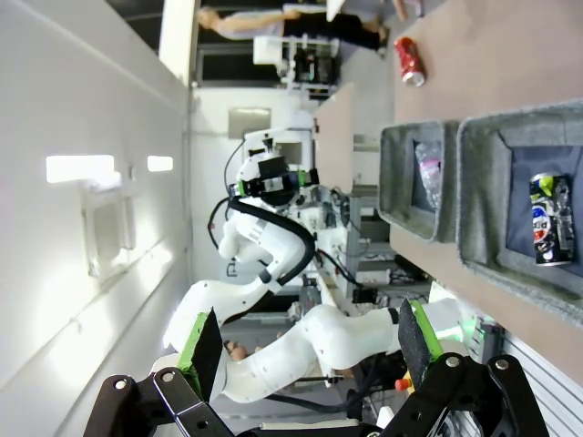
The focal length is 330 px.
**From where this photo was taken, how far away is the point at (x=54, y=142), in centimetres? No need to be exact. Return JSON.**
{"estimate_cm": 188}

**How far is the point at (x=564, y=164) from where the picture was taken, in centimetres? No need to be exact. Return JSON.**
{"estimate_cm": 31}

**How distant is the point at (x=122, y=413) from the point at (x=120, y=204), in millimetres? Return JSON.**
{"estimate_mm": 3405}

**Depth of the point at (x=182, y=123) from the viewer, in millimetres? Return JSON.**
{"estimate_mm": 5437}

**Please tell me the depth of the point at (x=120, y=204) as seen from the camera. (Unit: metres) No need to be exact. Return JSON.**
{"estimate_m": 3.05}

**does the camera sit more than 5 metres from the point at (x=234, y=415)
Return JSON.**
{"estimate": false}

